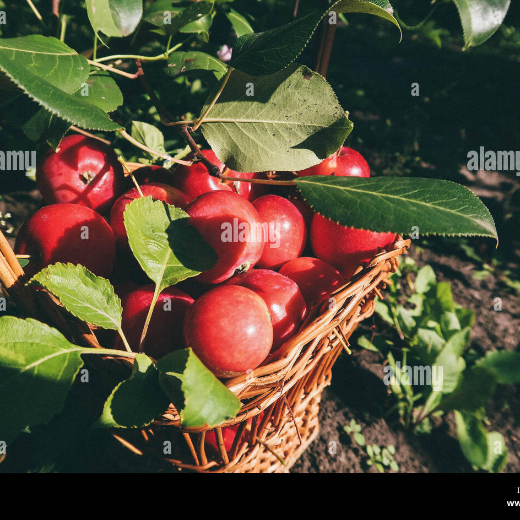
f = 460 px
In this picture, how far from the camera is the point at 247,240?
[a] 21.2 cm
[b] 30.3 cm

b

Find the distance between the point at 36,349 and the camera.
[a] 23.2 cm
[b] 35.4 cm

a

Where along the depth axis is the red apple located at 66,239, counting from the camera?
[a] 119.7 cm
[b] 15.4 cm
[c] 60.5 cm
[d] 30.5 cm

d

